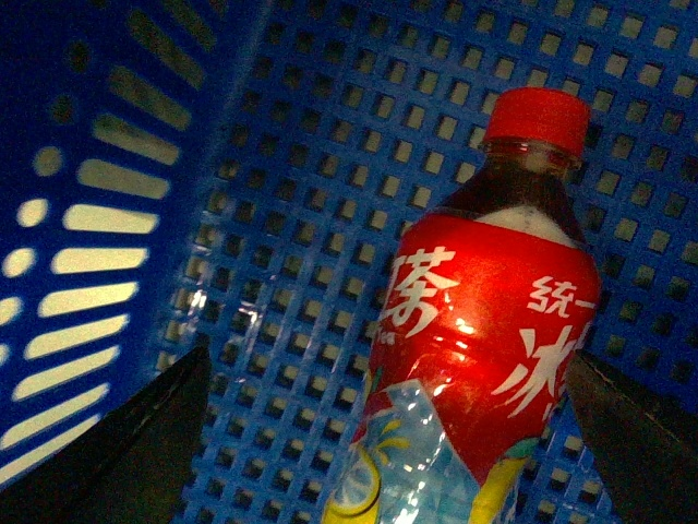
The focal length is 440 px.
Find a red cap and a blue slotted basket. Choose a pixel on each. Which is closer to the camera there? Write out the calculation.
Red cap: pixel (531, 114), depth ≈ 13.6 cm
Blue slotted basket: pixel (253, 147), depth ≈ 18.1 cm
Compare the depths: 13.6 < 18.1
Answer: red cap
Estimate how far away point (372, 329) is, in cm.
18.0
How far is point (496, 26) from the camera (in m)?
0.171
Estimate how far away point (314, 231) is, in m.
0.181
